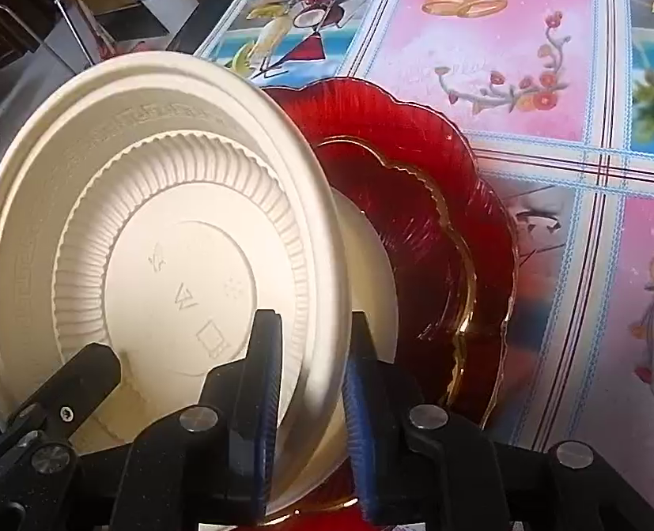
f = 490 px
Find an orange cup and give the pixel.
Can't see any orange cup.

Report the point-to-point distance between the point at column 5, row 122 and the point at column 1, row 479. Give it in inches. Round it.
Roughly 129 inches.

Locate the worktop and estimate the distance from the camera (inches).
column 606, row 50, 8 inches

